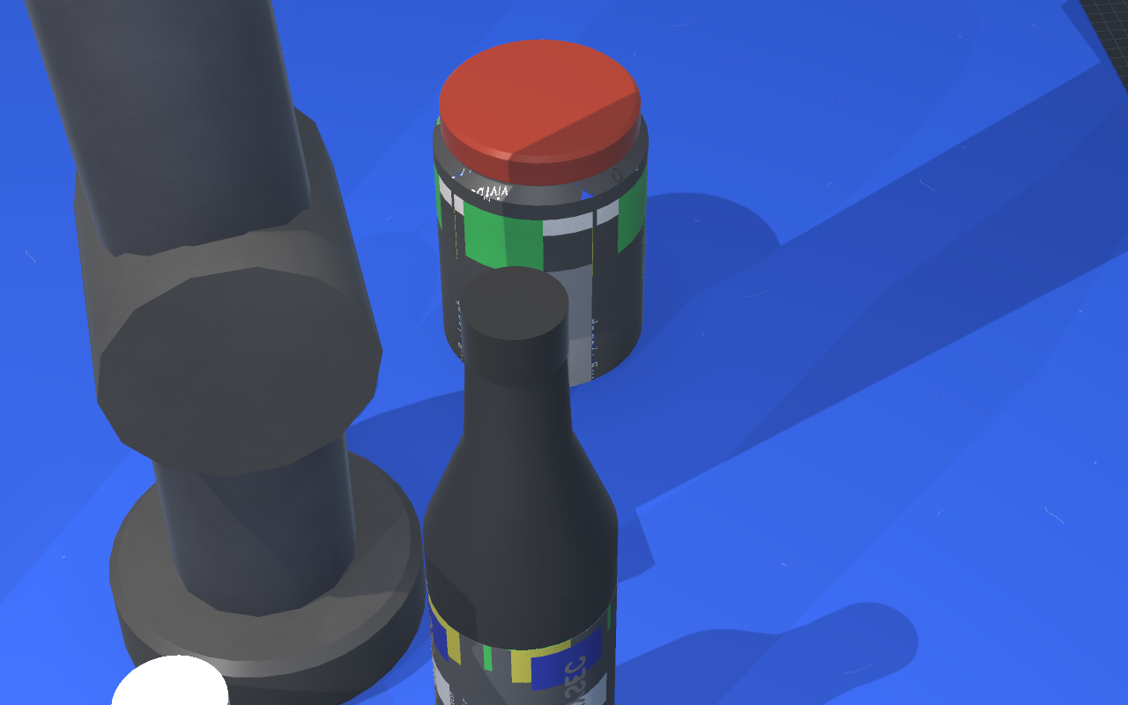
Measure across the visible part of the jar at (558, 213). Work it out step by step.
Actual span ≈ 8.3 cm
Edge pixels: (437, 213), (645, 213)
Span in the image = 645 − 437 = 208 px
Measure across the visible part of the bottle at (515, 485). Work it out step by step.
Actual span ≈ 4.9 cm
Edge pixels: (438, 485), (603, 485)
Span in the image = 603 − 438 = 165 px
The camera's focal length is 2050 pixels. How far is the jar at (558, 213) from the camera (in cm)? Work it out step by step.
Depth = focal length × actual span / span in the image = 2050 × 8.3 / 208 = 81.8 cm
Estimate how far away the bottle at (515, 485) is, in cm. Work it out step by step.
Depth = focal length × actual span / span in the image = 2050 × 4.9 / 165 = 60.9 cm
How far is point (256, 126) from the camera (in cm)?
59.6
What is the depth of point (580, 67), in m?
0.82
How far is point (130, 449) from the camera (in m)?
0.84
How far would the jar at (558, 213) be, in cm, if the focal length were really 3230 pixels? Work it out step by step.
Depth = focal length × actual span / span in the image = 3230 × 8.3 / 208 = 128.9 cm
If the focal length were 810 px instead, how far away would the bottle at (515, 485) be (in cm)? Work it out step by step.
Depth = focal length × actual span / span in the image = 810 × 4.9 / 165 = 24.1 cm
